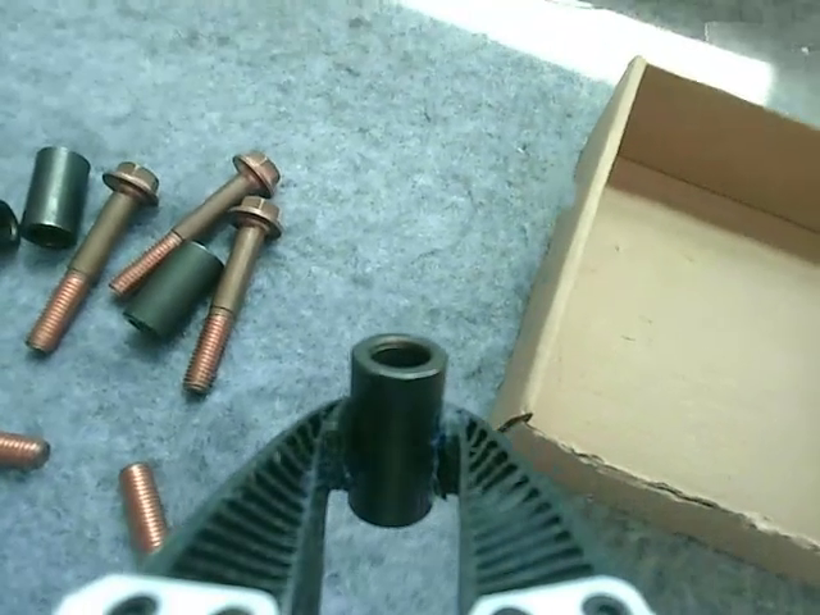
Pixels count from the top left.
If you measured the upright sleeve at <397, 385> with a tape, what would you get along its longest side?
around 3.8 cm
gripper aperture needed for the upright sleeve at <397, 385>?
around 1.9 cm
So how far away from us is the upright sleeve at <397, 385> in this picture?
around 10.5 cm
